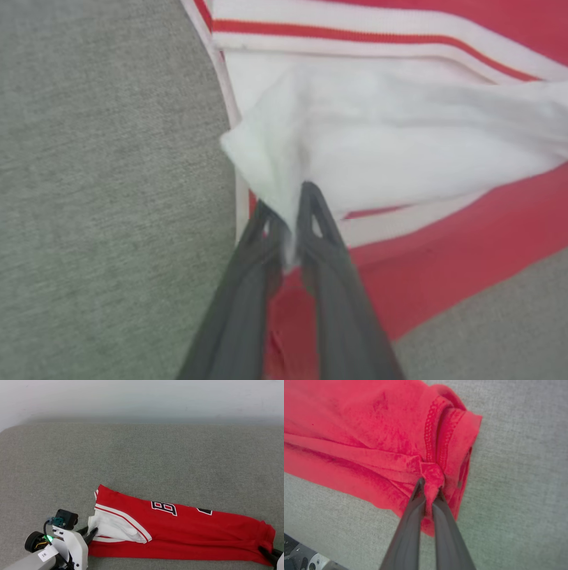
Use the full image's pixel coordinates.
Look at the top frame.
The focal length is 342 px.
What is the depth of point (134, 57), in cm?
13.1
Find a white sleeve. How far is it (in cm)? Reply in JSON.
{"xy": [417, 131], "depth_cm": 12.5}
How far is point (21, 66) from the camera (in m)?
0.124
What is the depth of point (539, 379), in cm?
13.6
